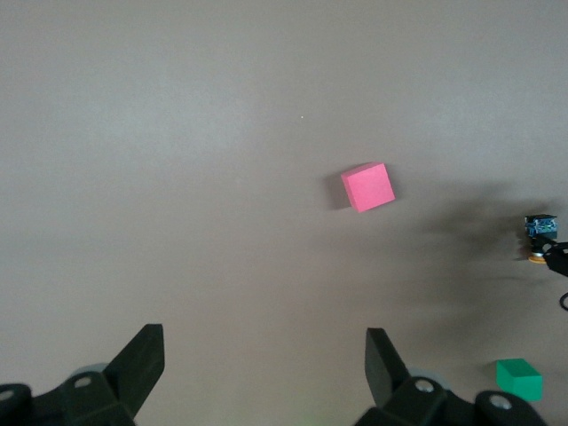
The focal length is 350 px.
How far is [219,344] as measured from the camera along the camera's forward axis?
0.639 metres

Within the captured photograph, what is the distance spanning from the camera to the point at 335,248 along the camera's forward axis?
60.2 centimetres

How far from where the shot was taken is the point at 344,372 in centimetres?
64.9

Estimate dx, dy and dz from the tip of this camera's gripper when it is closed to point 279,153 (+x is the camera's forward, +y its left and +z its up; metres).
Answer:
(0.407, 0.002, 0.168)

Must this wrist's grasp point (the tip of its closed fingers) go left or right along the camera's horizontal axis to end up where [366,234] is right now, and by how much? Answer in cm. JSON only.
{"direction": "right", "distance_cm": 14.9}

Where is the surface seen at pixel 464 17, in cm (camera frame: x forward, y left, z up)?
(52.8, -27.6, 30.9)

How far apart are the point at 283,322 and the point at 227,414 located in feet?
0.737

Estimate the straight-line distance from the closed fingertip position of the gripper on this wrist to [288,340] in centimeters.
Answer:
50.1

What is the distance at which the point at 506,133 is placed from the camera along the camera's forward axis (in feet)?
1.845

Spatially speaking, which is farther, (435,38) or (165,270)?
(165,270)

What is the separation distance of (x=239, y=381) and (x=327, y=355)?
0.175 meters

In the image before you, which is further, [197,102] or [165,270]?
[165,270]

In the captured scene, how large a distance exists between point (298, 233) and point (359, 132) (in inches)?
7.78

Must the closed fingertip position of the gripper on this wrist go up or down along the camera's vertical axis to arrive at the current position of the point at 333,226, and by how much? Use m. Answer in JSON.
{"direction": "up", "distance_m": 0.045}

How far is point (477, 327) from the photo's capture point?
0.630 meters

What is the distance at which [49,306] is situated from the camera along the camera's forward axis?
627 millimetres

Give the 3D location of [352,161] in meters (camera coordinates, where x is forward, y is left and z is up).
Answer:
(0.573, -0.110, 0.093)

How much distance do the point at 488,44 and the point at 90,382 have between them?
0.657 meters

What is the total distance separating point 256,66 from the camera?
21.45 inches

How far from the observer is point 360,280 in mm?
613

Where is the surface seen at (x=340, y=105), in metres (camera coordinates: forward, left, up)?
(0.556, -0.087, 0.181)

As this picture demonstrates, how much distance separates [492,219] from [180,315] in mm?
578

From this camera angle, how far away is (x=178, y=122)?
56.2 cm

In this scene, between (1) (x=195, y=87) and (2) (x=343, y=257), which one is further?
(2) (x=343, y=257)

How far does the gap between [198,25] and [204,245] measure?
14.02 inches
